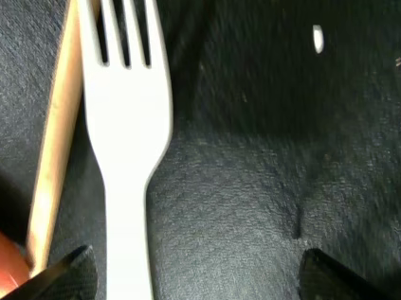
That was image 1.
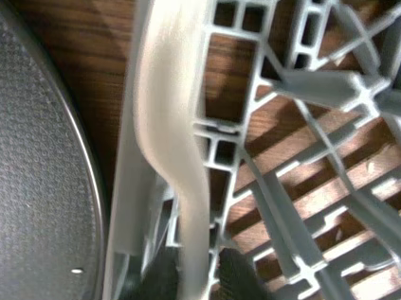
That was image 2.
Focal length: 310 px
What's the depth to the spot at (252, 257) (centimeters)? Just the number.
18.1
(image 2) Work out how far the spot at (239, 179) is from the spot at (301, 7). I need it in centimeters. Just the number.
9.2
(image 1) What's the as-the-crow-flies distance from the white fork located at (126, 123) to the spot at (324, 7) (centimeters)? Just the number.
6.4
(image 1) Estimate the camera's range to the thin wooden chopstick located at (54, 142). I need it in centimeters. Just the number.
9.6
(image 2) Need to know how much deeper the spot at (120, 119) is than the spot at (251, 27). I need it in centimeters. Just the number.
2.4
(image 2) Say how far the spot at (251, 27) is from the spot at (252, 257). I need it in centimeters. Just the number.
12.7
